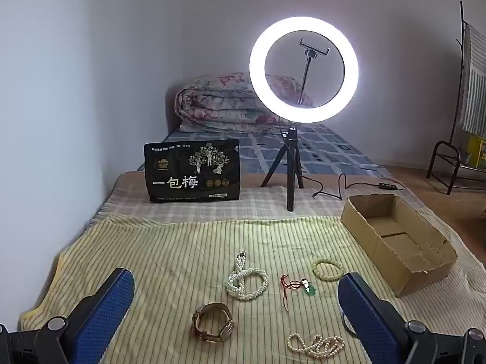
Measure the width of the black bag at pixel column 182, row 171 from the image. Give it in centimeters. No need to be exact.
15 cm, roughly.
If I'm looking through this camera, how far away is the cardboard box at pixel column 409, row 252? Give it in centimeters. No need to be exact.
Its depth is about 44 cm.
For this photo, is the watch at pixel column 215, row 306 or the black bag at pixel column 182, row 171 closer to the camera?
The watch is closer to the camera.
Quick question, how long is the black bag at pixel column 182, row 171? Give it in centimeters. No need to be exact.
Maybe 24 cm.
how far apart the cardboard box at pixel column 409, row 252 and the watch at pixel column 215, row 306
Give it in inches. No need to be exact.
My estimate is 17 in.
